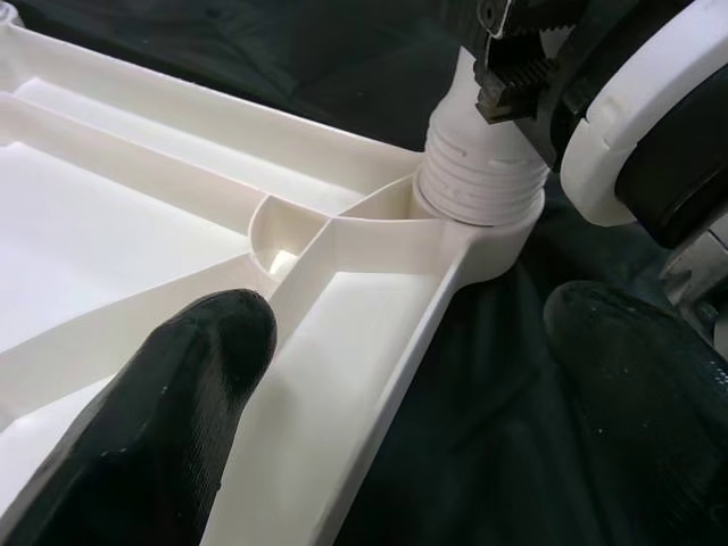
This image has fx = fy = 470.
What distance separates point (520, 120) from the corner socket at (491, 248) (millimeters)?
81 mm.
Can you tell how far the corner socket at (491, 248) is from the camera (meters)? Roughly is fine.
0.20 m.
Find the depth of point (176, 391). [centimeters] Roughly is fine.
6 cm.
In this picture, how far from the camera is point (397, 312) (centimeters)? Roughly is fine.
19 cm.
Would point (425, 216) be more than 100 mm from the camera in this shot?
Yes.
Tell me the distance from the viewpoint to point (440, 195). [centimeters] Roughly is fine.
19 cm.
